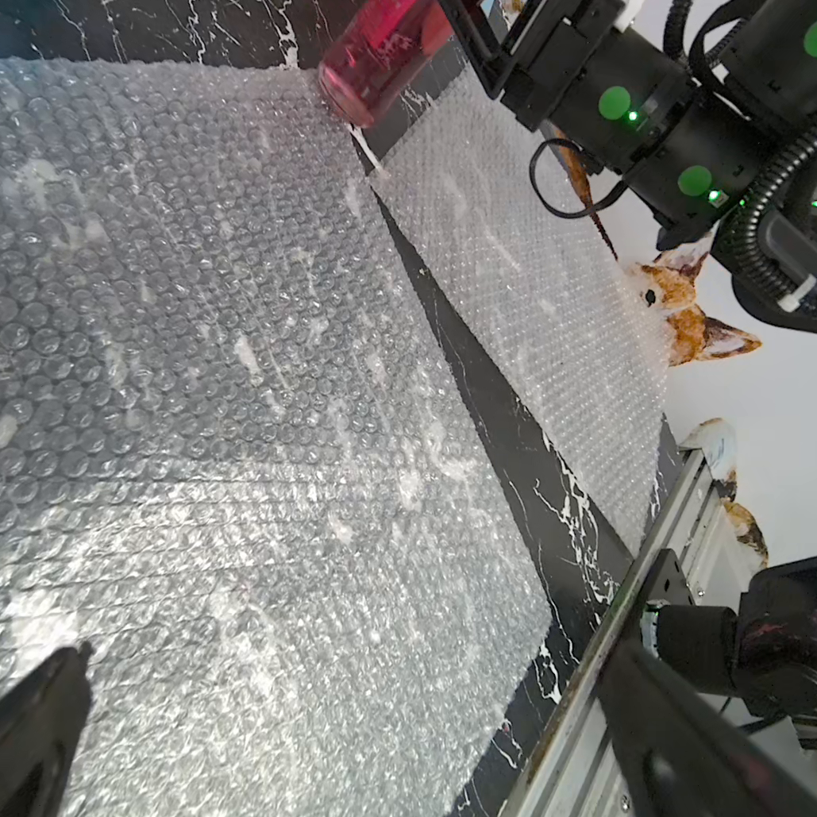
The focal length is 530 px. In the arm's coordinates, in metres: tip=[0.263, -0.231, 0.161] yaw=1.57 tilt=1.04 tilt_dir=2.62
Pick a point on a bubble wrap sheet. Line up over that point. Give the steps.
Bubble wrap sheet: at (75, 270)
Spot straight below the gripper: (91, 636)
Gap right in the picture ≈ -0.031 m
Gap up in the picture ≈ 0.135 m
Picture right, in the arm's axes = (cos(yaw), sin(yaw)) = (cos(1.57), sin(1.57)) = (0.001, 1.000)
Picture up, in the arm's axes = (-sin(yaw), cos(yaw)) = (-1.000, 0.001)
Move = gap right * picture right + gap up * picture up = -0.031 * (0.001, 1.000) + 0.135 * (-1.000, 0.001) = (-0.135, -0.031) m
New position = tip + move = (0.263, -0.231) + (-0.135, -0.031) = (0.128, -0.262) m
Length of the move = sqrt((-0.135)^2 + (-0.031)^2) = 0.139 m
Already lined up (within 0.02 m)? 0.139 >= 0.02, so no
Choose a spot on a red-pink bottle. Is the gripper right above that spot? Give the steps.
Red-pink bottle: at (397, 32)
Spot straight below the gripper: (91, 636)
Gap right in the picture ≈ 0.102 m
Gap up in the picture ≈ 0.312 m
Picture right, in the arm's axes = (cos(yaw), sin(yaw)) = (cos(1.57), sin(1.57)) = (0.001, 1.000)
Picture up, in the arm's axes = (-sin(yaw), cos(yaw)) = (-1.000, 0.001)
Move = gap right * picture right + gap up * picture up = 0.102 * (0.001, 1.000) + 0.312 * (-1.000, 0.001) = (-0.312, 0.102) m
New position = tip + move = (0.263, -0.231) + (-0.312, 0.102) = (-0.049, -0.129) m
Length of the move = sqrt((-0.312)^2 + 0.102^2) = 0.328 m
Lined up (within 0.02 m)? 0.328 >= 0.02, so no
